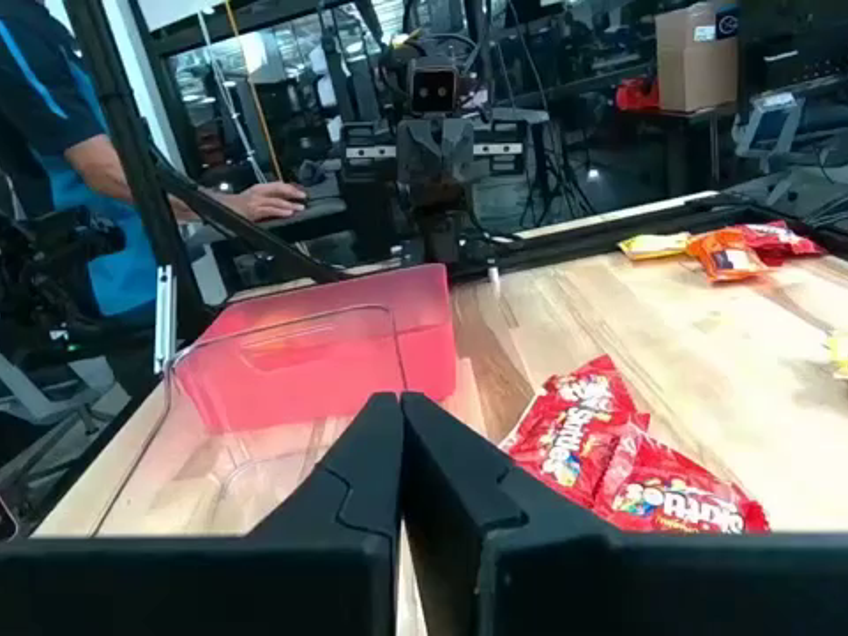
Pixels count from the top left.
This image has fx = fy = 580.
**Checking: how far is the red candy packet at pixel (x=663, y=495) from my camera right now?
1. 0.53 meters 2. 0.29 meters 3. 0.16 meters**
2.

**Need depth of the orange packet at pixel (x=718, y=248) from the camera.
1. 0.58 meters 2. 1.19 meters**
1.

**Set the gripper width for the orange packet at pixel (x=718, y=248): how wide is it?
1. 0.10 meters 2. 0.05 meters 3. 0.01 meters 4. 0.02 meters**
2.

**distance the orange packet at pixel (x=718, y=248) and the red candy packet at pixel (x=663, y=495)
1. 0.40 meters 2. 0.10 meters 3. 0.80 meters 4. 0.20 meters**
1.

